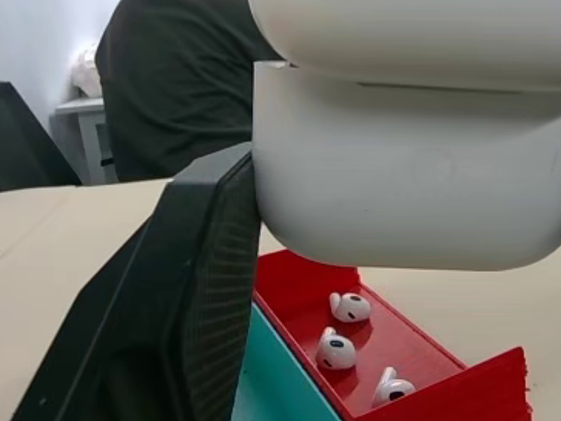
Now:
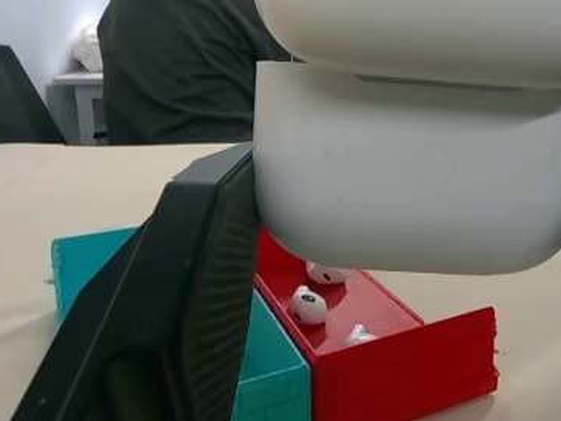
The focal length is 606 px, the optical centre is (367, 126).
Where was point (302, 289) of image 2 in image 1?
[329, 332]
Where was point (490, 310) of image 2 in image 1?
[520, 350]
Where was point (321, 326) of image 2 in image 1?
[351, 370]
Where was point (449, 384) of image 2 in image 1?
out of view
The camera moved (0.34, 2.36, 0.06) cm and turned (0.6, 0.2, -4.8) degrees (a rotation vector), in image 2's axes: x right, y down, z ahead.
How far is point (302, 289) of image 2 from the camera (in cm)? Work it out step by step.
In image 1: (329, 332)
Lens distortion: small
Without the rotation = (329, 332) rotated by (-0.6, -0.2, 4.8) degrees = (309, 335)
Parallax in y = 335 - 289 = 46 px
Pixels from centre = 335 - 126 = 209 px
Depth = (focal length · move down - pixels from centre · move ahead) / parallax = (606 · 2.36 - 209 · 0.06) / 46 = (1430.16 - 12.54) / 46 = 1417.62 / 46 = 30.8 cm
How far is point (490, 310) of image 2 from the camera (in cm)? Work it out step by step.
In image 1: (520, 350)
Lens distortion: small
Without the rotation = (520, 350) rotated by (-0.6, -0.2, 4.8) degrees = (499, 369)
Parallax in y = 369 - 310 = 59 px
Pixels from centre = 369 - 126 = 243 px
Depth = (focal length · move down - pixels from centre · move ahead) / parallax = (606 · 2.36 - 243 · 0.06) / 59 = (1430.16 - 14.58) / 59 = 1415.58 / 59 = 24.0 cm
